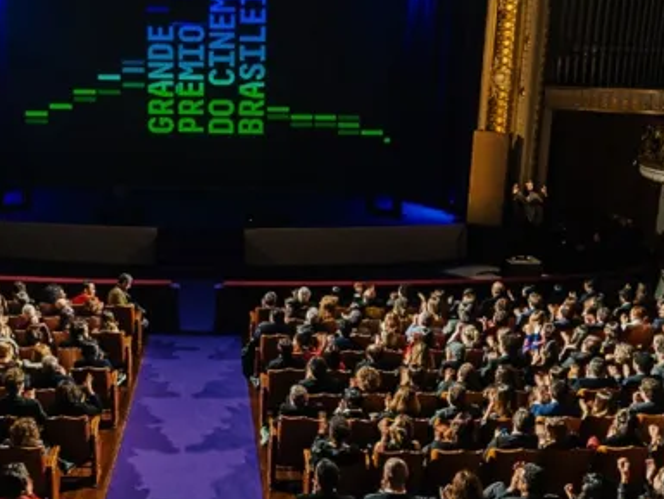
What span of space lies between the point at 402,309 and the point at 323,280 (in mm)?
3426

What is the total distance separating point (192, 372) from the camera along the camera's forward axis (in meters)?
10.3

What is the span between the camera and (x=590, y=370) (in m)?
8.19

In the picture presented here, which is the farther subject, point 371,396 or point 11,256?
point 11,256

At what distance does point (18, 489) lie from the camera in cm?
557

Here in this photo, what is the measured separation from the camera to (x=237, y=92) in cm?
1867

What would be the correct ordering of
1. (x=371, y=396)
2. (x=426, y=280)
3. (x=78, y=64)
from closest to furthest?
(x=371, y=396)
(x=426, y=280)
(x=78, y=64)

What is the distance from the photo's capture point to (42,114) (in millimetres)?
18368

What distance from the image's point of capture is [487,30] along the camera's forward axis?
1699 cm

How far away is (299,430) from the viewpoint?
7195mm

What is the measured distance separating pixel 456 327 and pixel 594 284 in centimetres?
421

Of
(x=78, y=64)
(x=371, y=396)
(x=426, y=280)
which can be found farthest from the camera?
(x=78, y=64)

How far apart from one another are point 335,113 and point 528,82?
166 inches

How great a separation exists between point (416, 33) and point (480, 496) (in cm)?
1497

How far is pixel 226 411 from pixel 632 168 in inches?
403

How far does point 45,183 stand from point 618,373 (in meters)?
13.8

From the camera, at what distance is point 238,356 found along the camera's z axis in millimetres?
11072

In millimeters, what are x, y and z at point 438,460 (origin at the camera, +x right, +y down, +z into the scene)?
(713, 1487, 6366)

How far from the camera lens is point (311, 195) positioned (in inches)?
770

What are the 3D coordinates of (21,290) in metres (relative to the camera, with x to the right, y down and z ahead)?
(-3.74, 0.50, 10.13)

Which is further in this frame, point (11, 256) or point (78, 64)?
point (78, 64)

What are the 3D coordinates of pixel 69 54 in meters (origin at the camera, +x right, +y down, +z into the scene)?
(-5.62, -4.14, 18.21)

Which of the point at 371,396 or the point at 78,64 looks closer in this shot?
the point at 371,396
